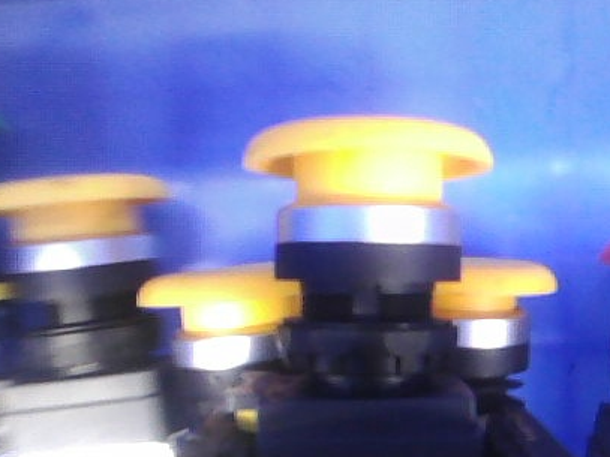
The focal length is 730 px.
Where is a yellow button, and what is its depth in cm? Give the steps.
Position in the image: (69, 206)
Edges: (63, 177), (68, 239)
Span in the image = sqrt((68 - 63)^2 + (239 - 177)^2) = 62 px
Physical span ≈ 1.2 cm
Distance = focal length * physical span / span in the image = 730 * 1.2 / 62 = 14.1 cm
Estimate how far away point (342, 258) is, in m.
0.103
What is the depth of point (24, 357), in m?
0.154
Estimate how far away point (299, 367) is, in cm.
10.7
